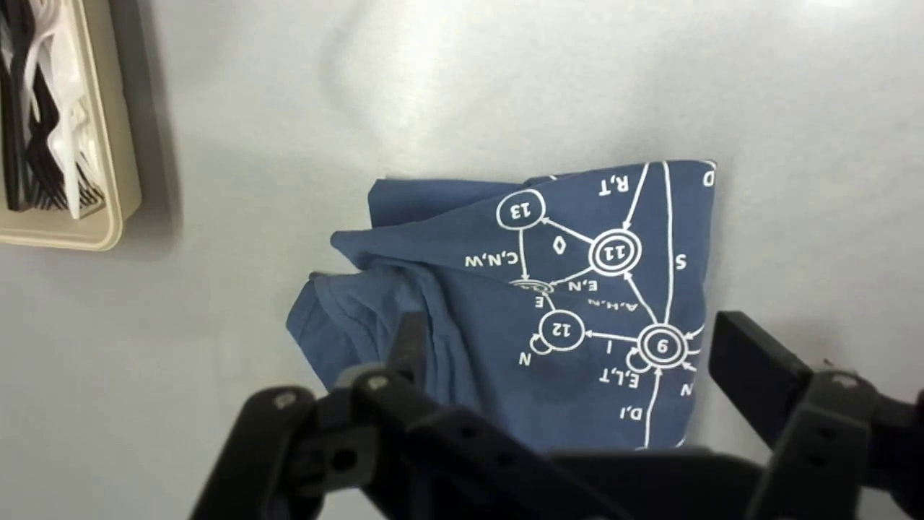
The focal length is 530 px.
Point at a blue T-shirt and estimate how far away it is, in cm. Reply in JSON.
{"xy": [550, 268], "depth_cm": 30.4}
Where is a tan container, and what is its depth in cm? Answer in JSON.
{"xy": [30, 228], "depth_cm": 40.9}
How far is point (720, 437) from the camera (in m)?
0.35
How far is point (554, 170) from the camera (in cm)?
32.9
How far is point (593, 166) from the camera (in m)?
0.32
